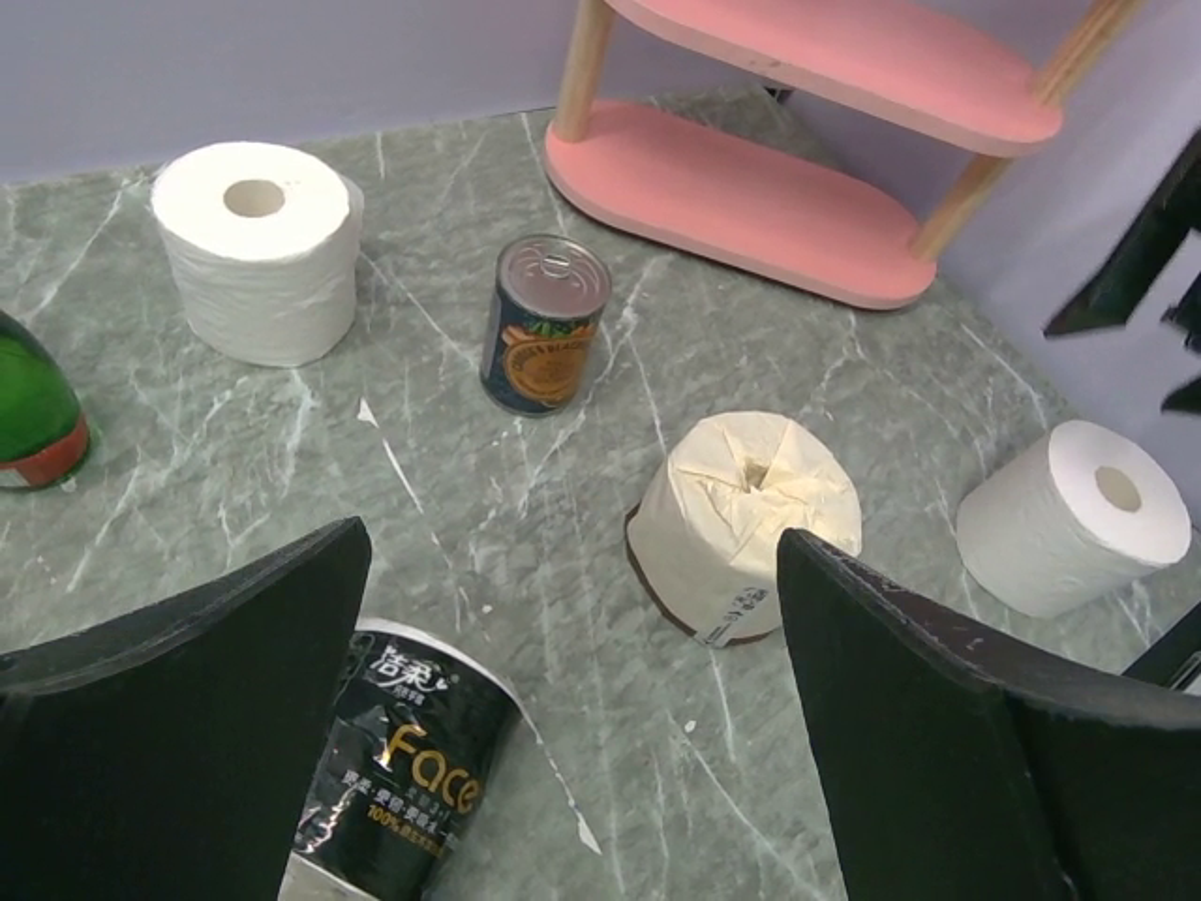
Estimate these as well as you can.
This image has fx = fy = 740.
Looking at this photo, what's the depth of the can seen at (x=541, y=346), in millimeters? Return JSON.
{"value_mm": 471}
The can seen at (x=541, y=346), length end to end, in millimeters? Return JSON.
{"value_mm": 123}
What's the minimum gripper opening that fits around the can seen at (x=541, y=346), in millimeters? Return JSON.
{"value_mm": 70}
